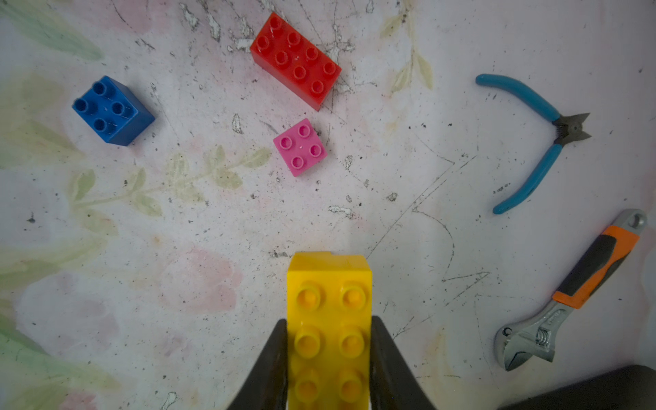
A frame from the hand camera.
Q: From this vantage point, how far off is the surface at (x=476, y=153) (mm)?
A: ~215 millimeters.
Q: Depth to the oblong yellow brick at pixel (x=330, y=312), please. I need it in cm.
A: ~8 centimeters.
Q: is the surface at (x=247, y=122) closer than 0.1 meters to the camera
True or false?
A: False.
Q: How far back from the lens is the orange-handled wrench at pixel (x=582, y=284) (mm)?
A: ~222 millimeters.
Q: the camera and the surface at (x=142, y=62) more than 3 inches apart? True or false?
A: True.
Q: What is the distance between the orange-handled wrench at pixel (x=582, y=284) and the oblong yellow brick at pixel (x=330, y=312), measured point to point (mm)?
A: ~286 millimeters.
